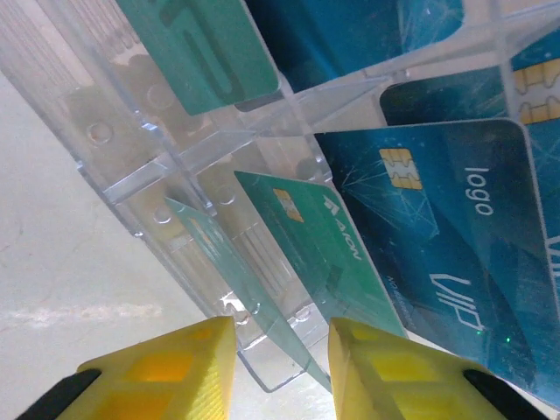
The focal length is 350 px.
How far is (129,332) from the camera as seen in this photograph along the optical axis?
0.478ft

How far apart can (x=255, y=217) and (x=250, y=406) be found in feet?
0.347

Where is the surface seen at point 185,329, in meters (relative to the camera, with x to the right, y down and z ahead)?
(-0.022, 0.029, 0.082)

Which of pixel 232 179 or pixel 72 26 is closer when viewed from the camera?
pixel 72 26

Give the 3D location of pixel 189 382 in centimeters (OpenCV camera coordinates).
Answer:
(-1.6, 3.1, 6.1)

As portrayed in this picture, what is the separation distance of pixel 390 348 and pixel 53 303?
0.415 feet

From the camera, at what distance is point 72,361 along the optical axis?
142 mm

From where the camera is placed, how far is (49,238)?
125 mm

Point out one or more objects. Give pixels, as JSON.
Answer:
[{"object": "green card", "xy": [229, 262]}]

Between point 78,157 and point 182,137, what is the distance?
0.037m

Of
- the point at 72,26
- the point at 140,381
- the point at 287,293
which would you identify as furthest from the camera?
the point at 287,293

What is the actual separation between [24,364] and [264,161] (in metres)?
0.126

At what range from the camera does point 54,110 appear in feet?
0.373

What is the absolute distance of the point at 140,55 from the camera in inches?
4.61

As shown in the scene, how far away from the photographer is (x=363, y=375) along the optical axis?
63 mm

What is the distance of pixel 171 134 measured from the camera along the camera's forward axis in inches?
5.03

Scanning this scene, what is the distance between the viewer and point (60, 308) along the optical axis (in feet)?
0.439

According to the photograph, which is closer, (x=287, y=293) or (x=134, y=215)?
(x=134, y=215)
